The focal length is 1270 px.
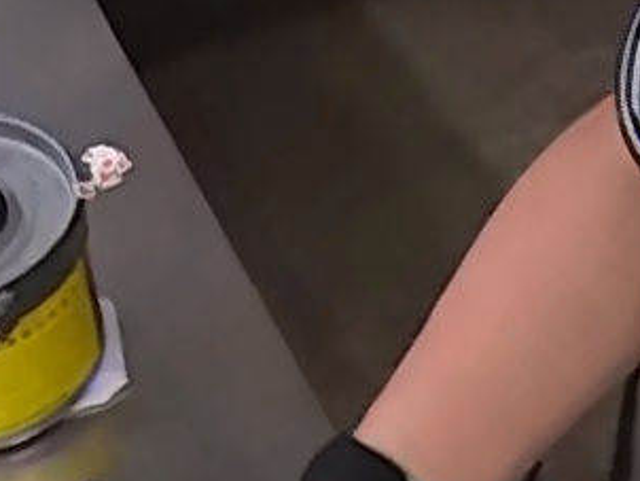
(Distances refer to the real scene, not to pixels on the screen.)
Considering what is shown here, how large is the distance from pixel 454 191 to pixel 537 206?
1.63 meters

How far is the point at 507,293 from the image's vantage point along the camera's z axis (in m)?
0.42

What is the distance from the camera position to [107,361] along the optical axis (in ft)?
2.19

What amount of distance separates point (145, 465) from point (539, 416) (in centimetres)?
29.5

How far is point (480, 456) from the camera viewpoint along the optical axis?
417 mm

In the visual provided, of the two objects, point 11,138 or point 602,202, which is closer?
point 602,202

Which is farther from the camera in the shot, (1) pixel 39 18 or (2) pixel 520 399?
(1) pixel 39 18

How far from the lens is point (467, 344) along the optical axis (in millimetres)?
421

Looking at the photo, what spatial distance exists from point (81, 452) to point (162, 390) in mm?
54

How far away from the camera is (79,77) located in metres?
1.39

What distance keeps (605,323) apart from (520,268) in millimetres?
33

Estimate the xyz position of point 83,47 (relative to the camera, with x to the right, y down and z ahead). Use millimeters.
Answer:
(-258, -209, 1399)

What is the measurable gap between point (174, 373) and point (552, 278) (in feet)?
1.01

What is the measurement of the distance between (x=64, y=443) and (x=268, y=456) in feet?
0.35

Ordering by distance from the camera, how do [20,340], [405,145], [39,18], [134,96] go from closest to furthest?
[20,340]
[134,96]
[39,18]
[405,145]

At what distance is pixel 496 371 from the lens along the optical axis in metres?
0.42

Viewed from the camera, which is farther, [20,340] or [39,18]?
[39,18]

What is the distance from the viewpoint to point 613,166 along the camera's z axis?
0.42 meters

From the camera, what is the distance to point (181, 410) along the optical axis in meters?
0.68

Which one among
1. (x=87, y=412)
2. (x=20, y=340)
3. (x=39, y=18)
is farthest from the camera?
(x=39, y=18)

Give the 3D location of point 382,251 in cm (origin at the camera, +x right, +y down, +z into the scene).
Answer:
(9.7, 1.7, 196.9)

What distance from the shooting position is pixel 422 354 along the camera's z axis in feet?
1.39

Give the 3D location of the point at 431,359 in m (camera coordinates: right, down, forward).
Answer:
(0.037, 0.040, 0.423)
